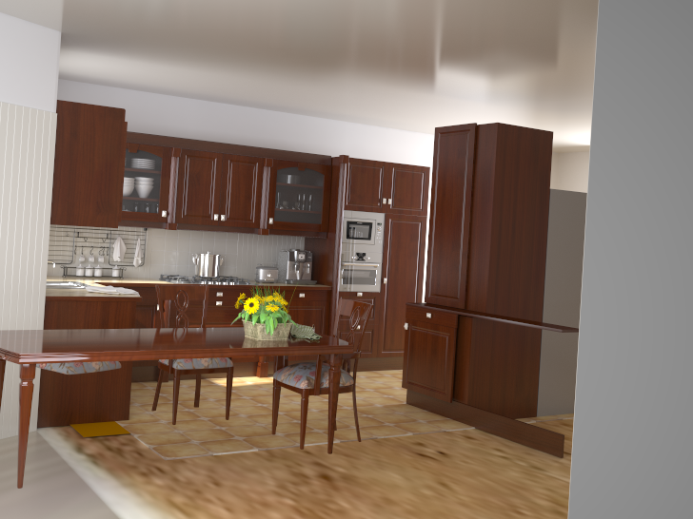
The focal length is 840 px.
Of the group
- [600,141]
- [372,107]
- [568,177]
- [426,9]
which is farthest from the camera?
[568,177]

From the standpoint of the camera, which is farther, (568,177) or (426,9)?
(568,177)

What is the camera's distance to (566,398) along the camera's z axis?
21.5 ft

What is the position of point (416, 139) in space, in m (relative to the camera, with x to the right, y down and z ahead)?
(0.75, -1.29, 8.95)

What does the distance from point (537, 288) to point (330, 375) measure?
2593mm

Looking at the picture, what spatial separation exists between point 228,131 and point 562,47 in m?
3.93

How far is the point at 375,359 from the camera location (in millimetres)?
8172

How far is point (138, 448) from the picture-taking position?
16.4ft

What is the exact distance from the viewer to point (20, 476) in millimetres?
3527

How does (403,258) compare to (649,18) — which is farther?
(403,258)

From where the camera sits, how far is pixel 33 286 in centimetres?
519

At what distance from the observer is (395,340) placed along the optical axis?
8.25 m

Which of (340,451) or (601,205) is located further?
(340,451)

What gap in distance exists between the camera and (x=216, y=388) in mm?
6892

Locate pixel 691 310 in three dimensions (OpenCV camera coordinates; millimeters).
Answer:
(703, 104, 1683)

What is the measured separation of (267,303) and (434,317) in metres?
2.23

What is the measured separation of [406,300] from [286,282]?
125 cm

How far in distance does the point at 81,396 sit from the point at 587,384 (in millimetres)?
4525

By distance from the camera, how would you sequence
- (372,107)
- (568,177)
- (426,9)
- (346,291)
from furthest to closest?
(568,177) → (346,291) → (372,107) → (426,9)

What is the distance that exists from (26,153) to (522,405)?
3.86 m

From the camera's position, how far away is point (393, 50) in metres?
5.07

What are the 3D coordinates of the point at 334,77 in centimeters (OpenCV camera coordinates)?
(-9, -133, 609)

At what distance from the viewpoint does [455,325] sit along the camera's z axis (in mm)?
6082
